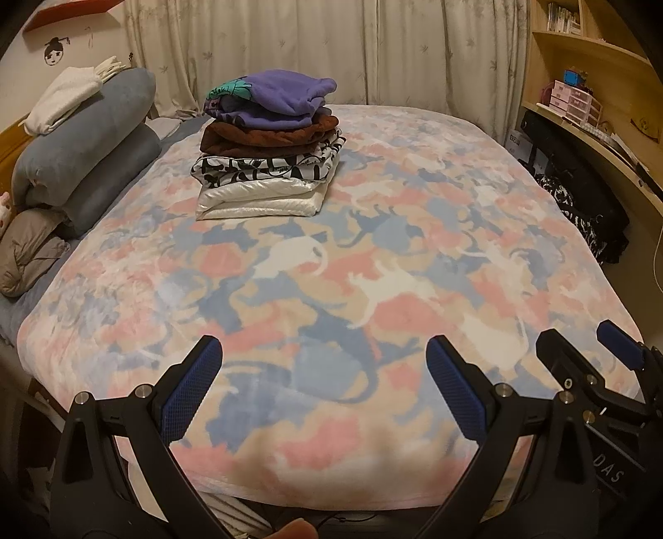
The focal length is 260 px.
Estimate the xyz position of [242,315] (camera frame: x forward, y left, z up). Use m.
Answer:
(0.399, 0.138, -0.091)

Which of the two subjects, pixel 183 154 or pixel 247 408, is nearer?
pixel 247 408

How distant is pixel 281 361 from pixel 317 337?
0.217ft

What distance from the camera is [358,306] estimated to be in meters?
0.411

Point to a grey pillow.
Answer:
(29, 249)

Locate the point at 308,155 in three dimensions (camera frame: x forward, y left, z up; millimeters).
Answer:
(494, 35, 217)

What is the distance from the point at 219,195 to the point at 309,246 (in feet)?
0.785

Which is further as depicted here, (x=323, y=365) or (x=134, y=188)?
(x=134, y=188)

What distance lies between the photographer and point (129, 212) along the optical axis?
630 millimetres

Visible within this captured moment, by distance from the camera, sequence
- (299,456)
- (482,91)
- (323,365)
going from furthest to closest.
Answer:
(482,91)
(323,365)
(299,456)

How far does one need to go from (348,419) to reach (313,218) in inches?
16.16

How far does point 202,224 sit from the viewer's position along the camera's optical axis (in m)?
0.562

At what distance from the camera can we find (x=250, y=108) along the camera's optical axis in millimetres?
434

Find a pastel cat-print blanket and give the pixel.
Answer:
(414, 232)

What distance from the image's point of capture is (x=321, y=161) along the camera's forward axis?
505 millimetres

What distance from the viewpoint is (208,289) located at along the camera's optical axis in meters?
0.439

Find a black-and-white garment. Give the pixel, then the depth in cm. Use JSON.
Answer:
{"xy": [302, 165], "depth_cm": 50.0}

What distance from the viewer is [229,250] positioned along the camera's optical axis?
1.651 feet

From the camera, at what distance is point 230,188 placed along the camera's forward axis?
1.702ft

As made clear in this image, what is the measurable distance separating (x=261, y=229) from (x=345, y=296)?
244 mm
